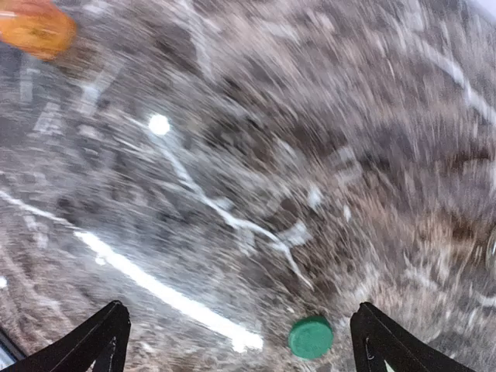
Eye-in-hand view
If the box drawn around the orange juice bottle @ (35, 26) is expanded until it covers the green cap @ (311, 335) too, which vertical edge of the box stays where it was, the right or left one?
Left.
Looking through the camera, which side of the green cap @ (311, 335) does the orange juice bottle @ (35, 26) not sit on, right or left?
Right.
